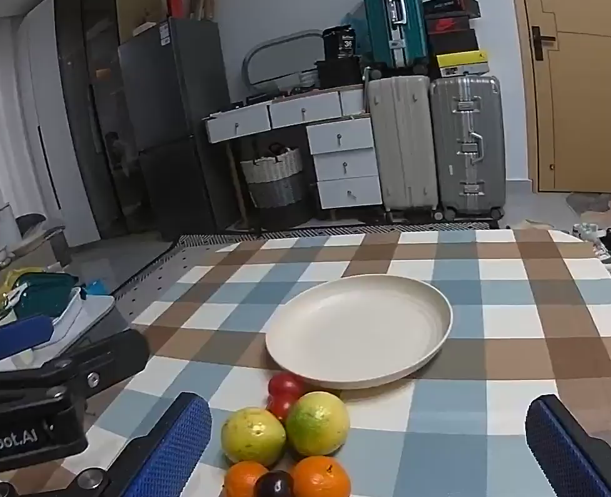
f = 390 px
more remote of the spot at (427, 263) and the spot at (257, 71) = The spot at (257, 71)
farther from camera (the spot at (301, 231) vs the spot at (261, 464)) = The spot at (301, 231)
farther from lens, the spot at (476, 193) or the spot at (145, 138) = The spot at (145, 138)
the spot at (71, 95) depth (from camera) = 2.65 m
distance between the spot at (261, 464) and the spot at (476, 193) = 1.88 m
